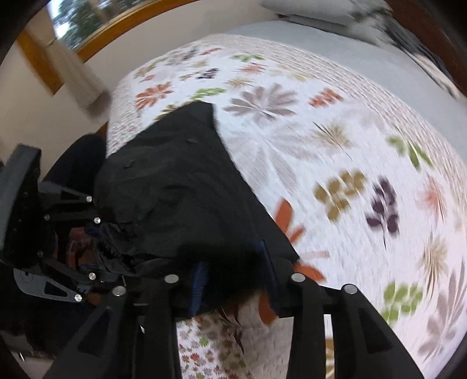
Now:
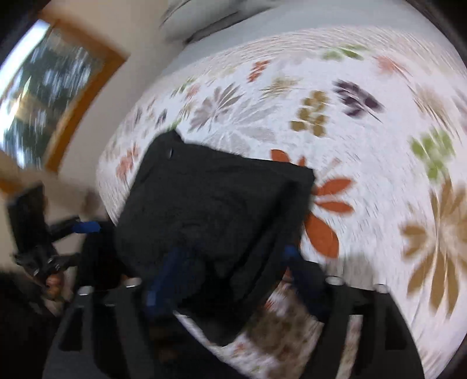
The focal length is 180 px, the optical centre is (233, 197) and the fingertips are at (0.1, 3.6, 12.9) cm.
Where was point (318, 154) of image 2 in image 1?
[316, 235]
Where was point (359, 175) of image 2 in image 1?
[331, 278]
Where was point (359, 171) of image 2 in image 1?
[334, 275]
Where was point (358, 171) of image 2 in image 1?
[335, 274]
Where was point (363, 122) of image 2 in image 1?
[372, 235]
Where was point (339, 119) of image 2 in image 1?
[357, 217]
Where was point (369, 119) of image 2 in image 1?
[377, 237]
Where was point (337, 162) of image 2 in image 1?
[325, 255]
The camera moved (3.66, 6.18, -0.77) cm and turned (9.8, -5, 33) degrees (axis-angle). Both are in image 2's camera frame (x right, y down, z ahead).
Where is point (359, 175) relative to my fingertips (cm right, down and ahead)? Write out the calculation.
Match in image 1: (331, 278)
Lens distortion: too large to triangulate
Depth by eye: about 15.6 cm
Right of the camera: about 13.3 cm
Down from the camera: about -2.3 cm
Offset = (right, down, depth) - fingertips = (13.3, -2.3, 15.6) - (0.1, 3.6, 12.9) = (13.2, -5.9, 2.7) cm
Between the fingers? no
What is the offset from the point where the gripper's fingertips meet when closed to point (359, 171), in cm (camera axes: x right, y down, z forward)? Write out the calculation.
Match in image 1: (334, 275)
Lens distortion: too large to triangulate
Depth by eye: about 15.6 cm
Right of the camera: about 13.4 cm
Down from the camera: about -2.8 cm
Offset = (right, down, depth) - fingertips = (13.4, -2.8, 15.6) - (0.1, 3.6, 12.9) = (13.3, -6.4, 2.7) cm
Between the fingers? no
